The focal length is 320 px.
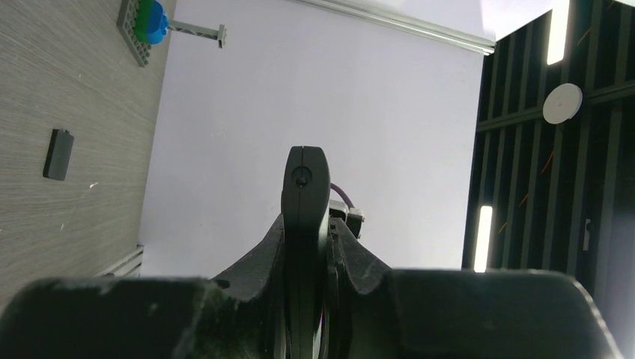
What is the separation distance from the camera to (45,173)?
35.8 centimetres

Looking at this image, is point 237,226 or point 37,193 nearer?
point 37,193

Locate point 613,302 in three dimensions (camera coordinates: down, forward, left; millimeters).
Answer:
(645, 1692, -1563)

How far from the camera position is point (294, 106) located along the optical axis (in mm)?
877

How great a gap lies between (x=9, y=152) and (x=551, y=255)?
2.43m

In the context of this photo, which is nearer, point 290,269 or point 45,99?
point 290,269

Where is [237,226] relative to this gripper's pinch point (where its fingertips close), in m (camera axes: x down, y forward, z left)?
(0.101, 0.694, 0.204)

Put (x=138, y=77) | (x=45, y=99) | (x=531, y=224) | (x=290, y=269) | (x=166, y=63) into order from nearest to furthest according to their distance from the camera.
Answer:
(x=290, y=269), (x=45, y=99), (x=138, y=77), (x=166, y=63), (x=531, y=224)

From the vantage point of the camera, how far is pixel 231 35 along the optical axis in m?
0.84

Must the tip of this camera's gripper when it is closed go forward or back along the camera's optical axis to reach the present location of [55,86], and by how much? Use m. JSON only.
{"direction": "forward", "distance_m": 0.207}

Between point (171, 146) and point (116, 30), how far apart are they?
1.163ft

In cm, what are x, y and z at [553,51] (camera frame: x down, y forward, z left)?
(-93.9, 232.3, -171.6)

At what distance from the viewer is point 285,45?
0.87 m

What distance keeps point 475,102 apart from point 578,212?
140.4 cm

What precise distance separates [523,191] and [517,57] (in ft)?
3.86

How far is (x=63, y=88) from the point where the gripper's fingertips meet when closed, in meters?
0.39

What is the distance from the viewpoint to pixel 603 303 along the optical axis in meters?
1.70

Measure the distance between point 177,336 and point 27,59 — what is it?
1.333 feet

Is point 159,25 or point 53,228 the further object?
point 159,25

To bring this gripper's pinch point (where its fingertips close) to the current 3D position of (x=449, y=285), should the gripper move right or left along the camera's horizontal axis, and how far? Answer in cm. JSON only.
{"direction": "right", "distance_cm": 1.7}

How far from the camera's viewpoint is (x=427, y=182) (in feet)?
3.18

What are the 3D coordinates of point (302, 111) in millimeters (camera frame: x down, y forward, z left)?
(-189, 881, 42)

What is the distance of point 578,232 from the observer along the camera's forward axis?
184.0cm

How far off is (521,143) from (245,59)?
2227 mm

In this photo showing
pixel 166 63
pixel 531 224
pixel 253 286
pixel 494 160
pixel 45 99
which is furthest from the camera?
pixel 494 160

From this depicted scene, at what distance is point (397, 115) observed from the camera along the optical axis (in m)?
0.95

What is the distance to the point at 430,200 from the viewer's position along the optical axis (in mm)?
973
